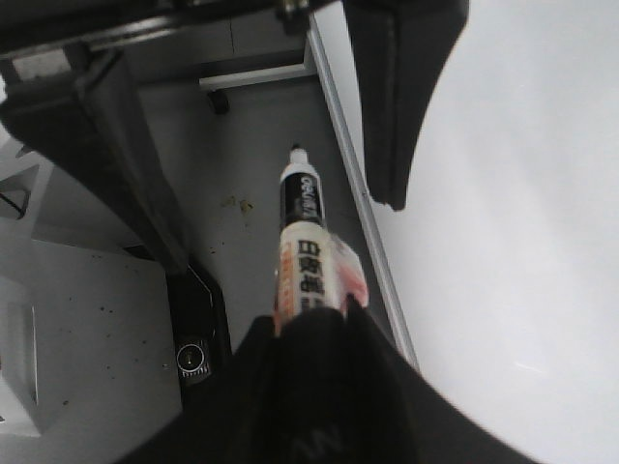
> If you measured straight from the surface at <490, 370> to the marker seen at <304, 232> with a ruler, what would you get?
1. 45mm
2. 83mm
3. 152mm
4. 279mm
4.
> Give the depth of the marker seen at <304, 232> relative to the camera.
1. 1045mm
2. 273mm
3. 534mm
4. 139mm
4.
> Work out how far the surface at <58, 307> is from the camera's viewpoint.
1. 252mm
2. 523mm
2.
> Need to know the nearer one: the surface at <534, 302> or the surface at <162, 310>.
1. the surface at <534, 302>
2. the surface at <162, 310>
1.
> the depth at the surface at <191, 363>?
1. 317mm
2. 846mm
3. 1383mm
4. 518mm
2.
